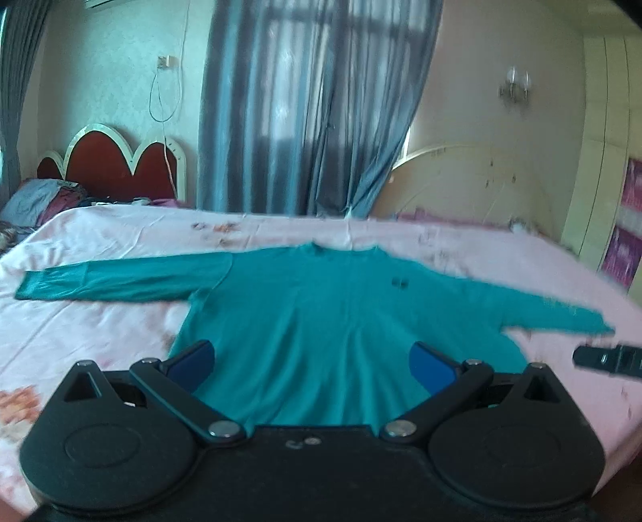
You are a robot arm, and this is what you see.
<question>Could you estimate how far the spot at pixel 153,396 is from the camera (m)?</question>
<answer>0.07 metres</answer>
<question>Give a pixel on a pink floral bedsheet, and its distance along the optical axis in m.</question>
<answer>100,321, 0.35 metres</answer>
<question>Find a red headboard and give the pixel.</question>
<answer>116,161</answer>
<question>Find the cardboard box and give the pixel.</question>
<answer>No cardboard box visible</answer>
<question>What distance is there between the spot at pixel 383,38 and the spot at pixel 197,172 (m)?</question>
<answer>1.50 metres</answer>
